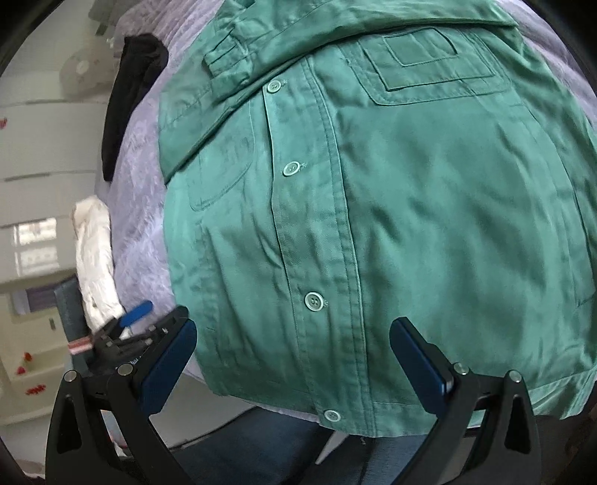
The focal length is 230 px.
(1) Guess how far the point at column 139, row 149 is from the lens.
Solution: The point at column 139, row 149 sits about 14.0 in away.
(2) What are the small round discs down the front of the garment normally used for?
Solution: Fastening the garment closed
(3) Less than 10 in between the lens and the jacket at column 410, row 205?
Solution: Yes.
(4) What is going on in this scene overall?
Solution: A green button-up garment with pockets is laid out on a pale purple cover, with two dark gripper fingers in front of it. Another gripper-like device, a dark cloth item and a cream cloth item are visible on the left. Pale furniture or cabinets with a few red decorations stand in the background.
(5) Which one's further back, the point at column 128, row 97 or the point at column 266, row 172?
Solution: Farther: the point at column 128, row 97
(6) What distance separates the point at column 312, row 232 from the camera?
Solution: Depth: 6.3 in.
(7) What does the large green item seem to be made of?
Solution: It seems to be made of woven fabric.
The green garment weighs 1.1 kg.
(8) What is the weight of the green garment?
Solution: 1.1 kg
